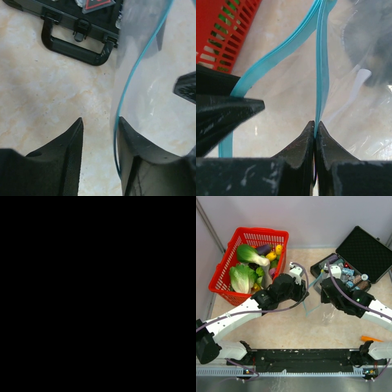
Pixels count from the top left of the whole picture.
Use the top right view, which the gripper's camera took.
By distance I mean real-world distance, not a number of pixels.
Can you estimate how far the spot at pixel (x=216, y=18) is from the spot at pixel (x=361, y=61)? 0.281 metres.
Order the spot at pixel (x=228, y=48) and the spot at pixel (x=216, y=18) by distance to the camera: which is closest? The spot at pixel (x=216, y=18).
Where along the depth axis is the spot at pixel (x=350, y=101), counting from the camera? 0.355 metres.
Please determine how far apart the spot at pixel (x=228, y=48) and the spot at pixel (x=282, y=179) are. 0.405 metres.
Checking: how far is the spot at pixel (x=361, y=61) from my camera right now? 0.353 metres.
